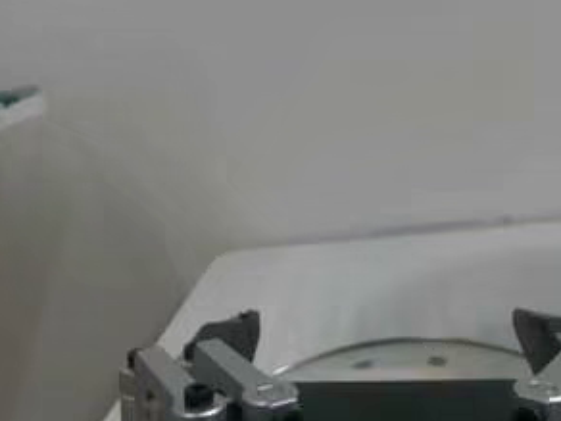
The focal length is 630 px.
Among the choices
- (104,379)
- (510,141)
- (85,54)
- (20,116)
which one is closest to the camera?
(20,116)

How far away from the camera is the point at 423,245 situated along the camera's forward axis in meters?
0.65

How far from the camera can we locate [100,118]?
2.337 feet

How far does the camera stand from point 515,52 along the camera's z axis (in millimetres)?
603

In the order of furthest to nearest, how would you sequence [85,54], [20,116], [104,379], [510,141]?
[104,379]
[85,54]
[510,141]
[20,116]

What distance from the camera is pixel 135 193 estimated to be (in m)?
0.73

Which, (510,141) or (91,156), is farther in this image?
(91,156)

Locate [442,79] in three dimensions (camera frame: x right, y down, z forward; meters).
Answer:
(0.167, -0.134, 0.626)

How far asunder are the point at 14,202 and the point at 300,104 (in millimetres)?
356

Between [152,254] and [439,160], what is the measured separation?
1.132ft

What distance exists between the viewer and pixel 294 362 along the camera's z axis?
49.1 cm

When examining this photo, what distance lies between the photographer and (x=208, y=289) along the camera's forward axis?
0.65 metres

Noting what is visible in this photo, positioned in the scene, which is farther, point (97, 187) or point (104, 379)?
point (104, 379)

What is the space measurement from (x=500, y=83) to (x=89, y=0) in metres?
0.43

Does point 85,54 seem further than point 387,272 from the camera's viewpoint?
Yes

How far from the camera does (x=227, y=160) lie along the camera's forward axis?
0.70m

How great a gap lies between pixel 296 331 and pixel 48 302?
39.5 centimetres

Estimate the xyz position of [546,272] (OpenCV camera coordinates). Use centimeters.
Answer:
(23.9, 5.6, 54.7)

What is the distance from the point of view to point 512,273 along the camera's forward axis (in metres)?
0.56

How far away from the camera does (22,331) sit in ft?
2.70

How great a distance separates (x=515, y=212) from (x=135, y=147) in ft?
1.38

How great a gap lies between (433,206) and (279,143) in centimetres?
18.0

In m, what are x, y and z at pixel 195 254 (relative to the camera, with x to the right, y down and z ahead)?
(-0.095, 0.050, 0.746)
